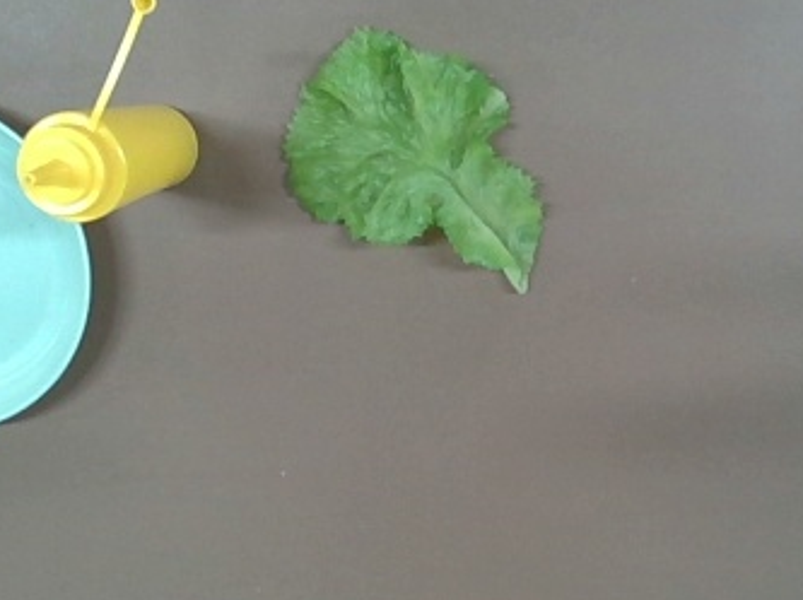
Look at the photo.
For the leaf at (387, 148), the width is 14 cm.
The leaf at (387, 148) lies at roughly 53 cm from the camera.
